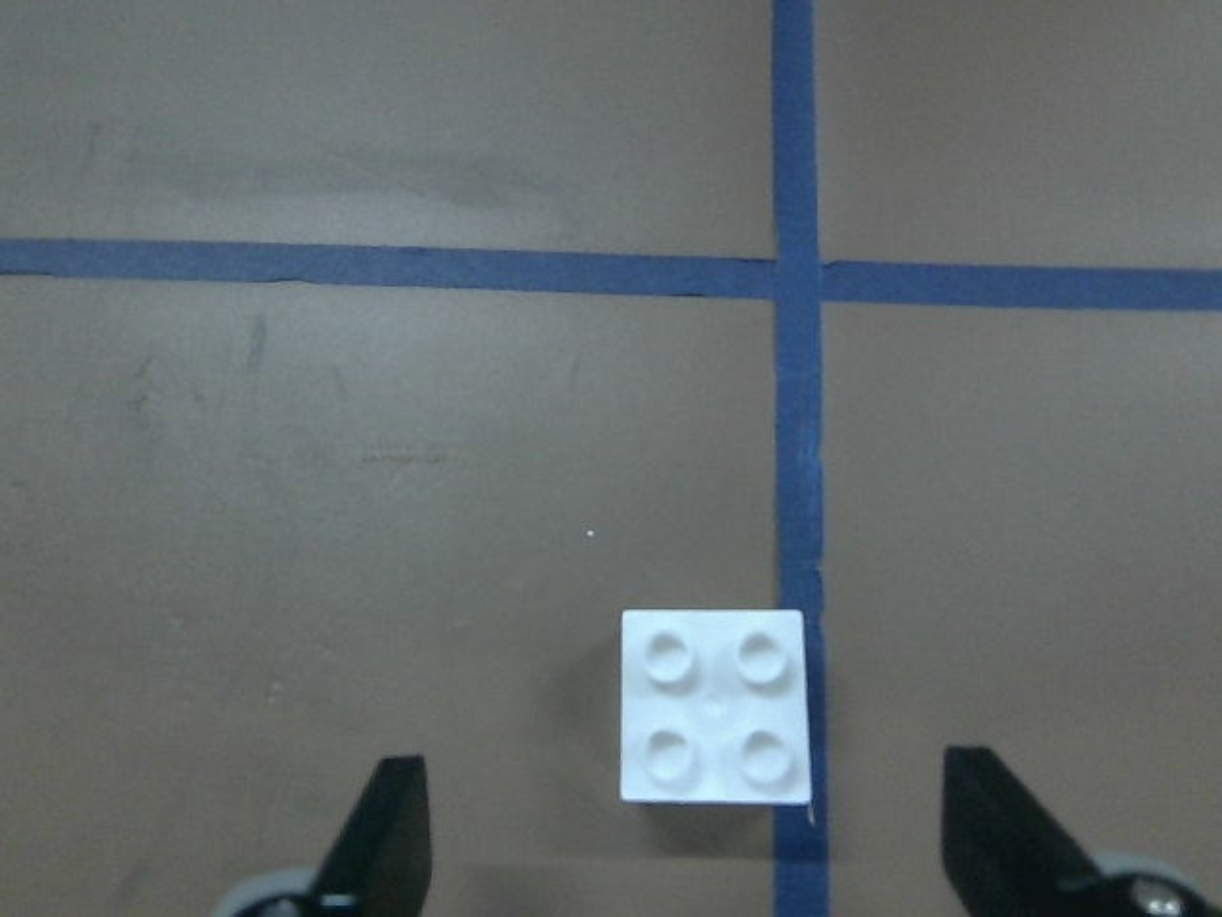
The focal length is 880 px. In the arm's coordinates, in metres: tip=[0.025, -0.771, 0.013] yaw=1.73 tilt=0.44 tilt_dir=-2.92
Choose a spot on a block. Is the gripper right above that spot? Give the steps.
Block: at (715, 721)
Going straight down, the gripper lands at: (682, 784)
Offset right in the picture: about 0.006 m
Offset up in the picture: about 0.010 m
Picture right, in the arm's axes = (cos(yaw), sin(yaw)) = (cos(1.73), sin(1.73)) = (-0.159, 0.987)
Picture up, in the arm's axes = (-sin(yaw), cos(yaw)) = (-0.987, -0.159)
Move = offset right * picture right + offset up * picture up = 0.006 * (-0.159, 0.987) + 0.010 * (-0.987, -0.159) = (-0.011, 0.004) m
New position = tip + move = (0.025, -0.771) + (-0.011, 0.004) = (0.014, -0.767) m
Distance to move = sqrt((-0.011)^2 + 0.004^2) = 0.012 m
Lined up (within 0.02 m)? 0.012 < 0.02, so yes
